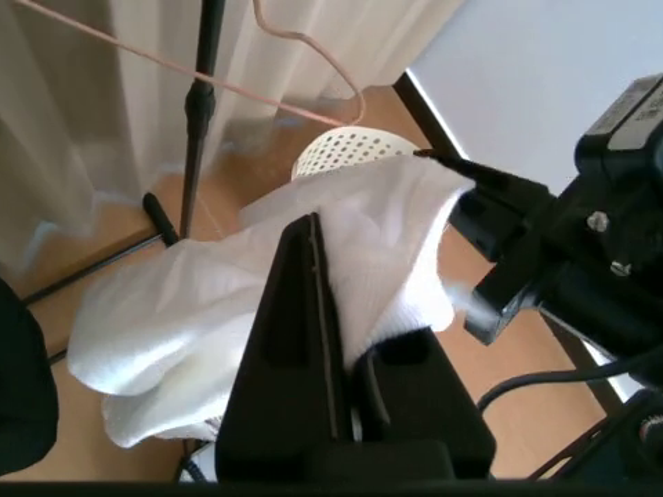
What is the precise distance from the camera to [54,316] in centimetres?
110.4

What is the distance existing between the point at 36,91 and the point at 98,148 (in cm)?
26.5

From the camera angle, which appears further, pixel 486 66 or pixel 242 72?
pixel 486 66

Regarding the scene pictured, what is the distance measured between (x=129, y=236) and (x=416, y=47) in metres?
1.056

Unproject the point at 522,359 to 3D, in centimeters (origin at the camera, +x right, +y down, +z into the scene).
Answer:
(61.6, 36.3, 152.1)

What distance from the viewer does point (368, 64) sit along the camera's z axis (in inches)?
54.18

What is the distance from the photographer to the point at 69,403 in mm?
1053

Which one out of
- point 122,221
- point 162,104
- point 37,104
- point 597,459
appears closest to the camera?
point 597,459

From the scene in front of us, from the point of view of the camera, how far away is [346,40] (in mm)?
1152

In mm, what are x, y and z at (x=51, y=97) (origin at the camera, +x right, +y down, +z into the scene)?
(-495, -268, 757)

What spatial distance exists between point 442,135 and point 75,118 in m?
1.162

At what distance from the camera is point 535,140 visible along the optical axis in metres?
1.354

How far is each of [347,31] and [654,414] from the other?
983mm

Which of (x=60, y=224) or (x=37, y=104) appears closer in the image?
(x=37, y=104)

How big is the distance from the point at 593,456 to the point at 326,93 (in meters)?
1.231

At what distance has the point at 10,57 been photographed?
60.1 centimetres

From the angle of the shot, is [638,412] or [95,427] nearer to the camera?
[638,412]

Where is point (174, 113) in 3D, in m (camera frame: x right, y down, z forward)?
(-0.375, -0.321, 1.050)

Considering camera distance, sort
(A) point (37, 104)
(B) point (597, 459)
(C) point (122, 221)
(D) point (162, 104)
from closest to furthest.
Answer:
(B) point (597, 459) < (A) point (37, 104) < (D) point (162, 104) < (C) point (122, 221)

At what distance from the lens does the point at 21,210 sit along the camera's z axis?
980 mm

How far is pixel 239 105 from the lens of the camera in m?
1.173

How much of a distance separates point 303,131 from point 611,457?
4.090ft

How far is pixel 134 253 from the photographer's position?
1.205m
